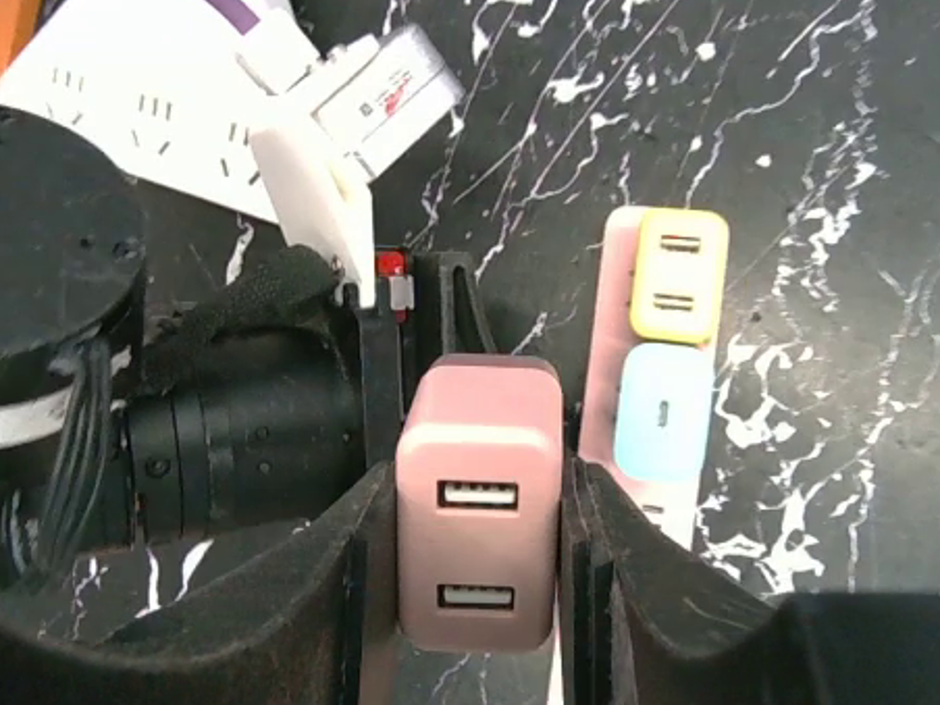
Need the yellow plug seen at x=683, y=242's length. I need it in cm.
Around 4.0 centimetres
